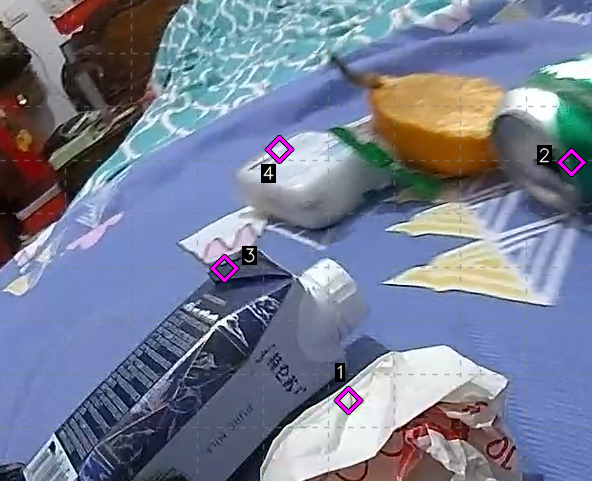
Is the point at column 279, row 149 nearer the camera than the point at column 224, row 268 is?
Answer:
No.
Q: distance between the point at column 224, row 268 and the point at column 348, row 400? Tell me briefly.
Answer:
Roughly 106mm in a straight line.
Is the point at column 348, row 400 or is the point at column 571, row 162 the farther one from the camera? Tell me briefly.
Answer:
The more distant is the point at column 571, row 162.
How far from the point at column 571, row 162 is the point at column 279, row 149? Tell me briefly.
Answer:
They're about 211mm apart.
